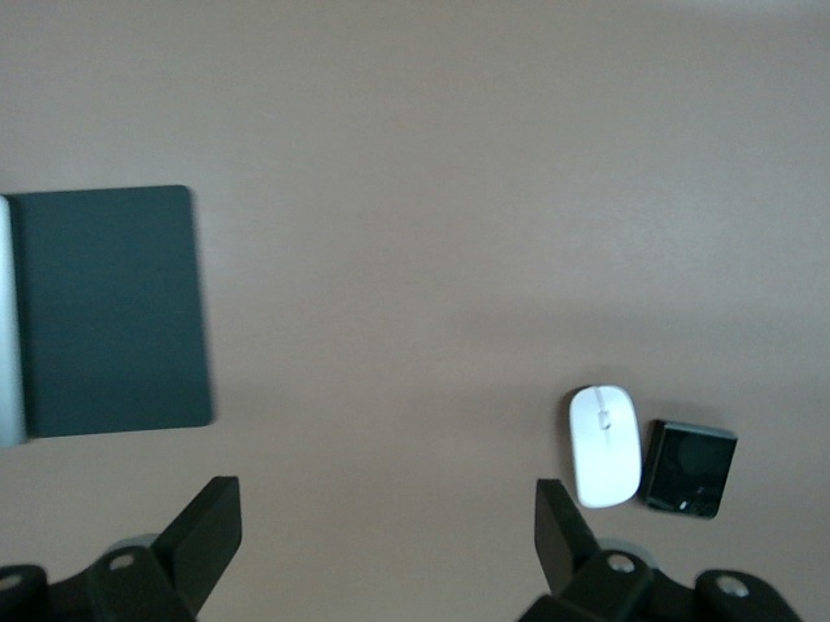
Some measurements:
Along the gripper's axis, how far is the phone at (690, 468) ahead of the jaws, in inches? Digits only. 11.4
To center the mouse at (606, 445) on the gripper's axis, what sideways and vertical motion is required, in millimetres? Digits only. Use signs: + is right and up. [174, -74]
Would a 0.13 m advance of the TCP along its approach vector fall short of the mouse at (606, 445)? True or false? true
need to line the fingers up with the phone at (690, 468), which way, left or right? right
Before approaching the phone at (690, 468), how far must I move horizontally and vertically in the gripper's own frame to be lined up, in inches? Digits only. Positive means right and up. [10.3, -4.1]
